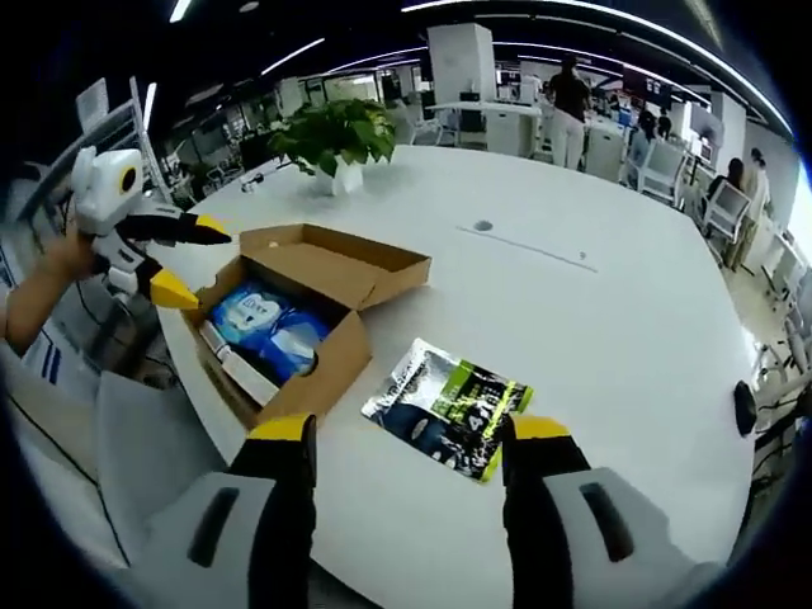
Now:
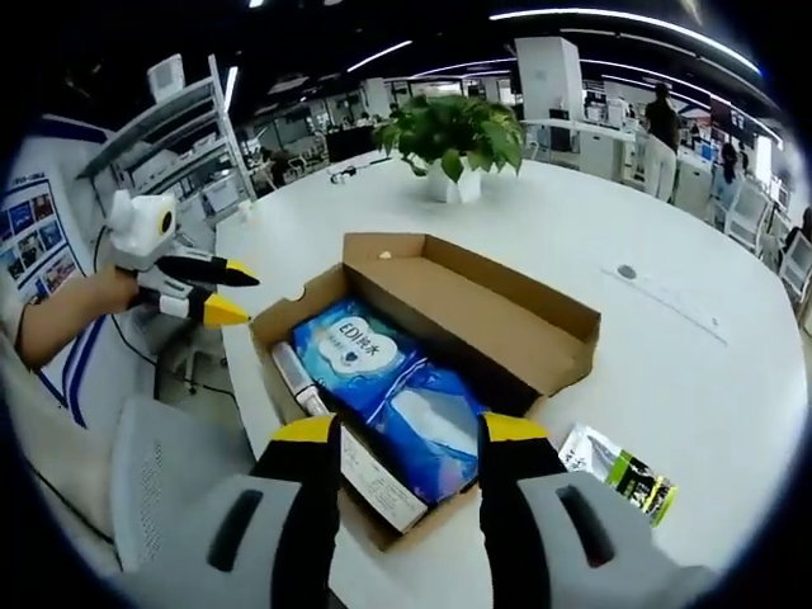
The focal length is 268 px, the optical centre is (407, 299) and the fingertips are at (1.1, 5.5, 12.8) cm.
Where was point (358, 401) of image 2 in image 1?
[253, 345]
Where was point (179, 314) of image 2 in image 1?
[128, 288]
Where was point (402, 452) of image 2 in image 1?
[275, 366]
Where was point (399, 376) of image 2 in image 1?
[277, 323]
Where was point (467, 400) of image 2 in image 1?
[314, 326]
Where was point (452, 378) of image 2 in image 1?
[308, 316]
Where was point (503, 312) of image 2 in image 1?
[352, 269]
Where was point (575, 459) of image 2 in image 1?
[414, 369]
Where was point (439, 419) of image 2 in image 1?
[297, 341]
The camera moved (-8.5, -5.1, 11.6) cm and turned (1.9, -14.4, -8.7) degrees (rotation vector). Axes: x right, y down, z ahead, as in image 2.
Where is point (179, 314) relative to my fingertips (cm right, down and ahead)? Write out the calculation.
Match in image 1: (128, 288)
Lens distortion: too large to triangulate
Estimated depth ≈ 16.0 cm
Right of the camera ≈ -18.6 cm
Down from the camera ≈ 1.2 cm
Offset = (right, down, depth) - fingertips = (-18.6, 1.2, 16.0) - (1.1, 5.5, 12.8) = (-19.7, -4.3, 3.2) cm
Would the fingertips close on that exact spot? no
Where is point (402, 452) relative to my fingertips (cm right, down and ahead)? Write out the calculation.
Match in image 1: (275, 366)
Lens distortion: too large to triangulate
Estimated depth ≈ 18.5 cm
Right of the camera ≈ -0.3 cm
Down from the camera ≈ 11.9 cm
Offset = (right, down, depth) - fingertips = (-0.3, 11.9, 18.5) - (1.1, 5.5, 12.8) = (-1.4, 6.4, 5.7) cm
Would the fingertips close on that exact spot? no
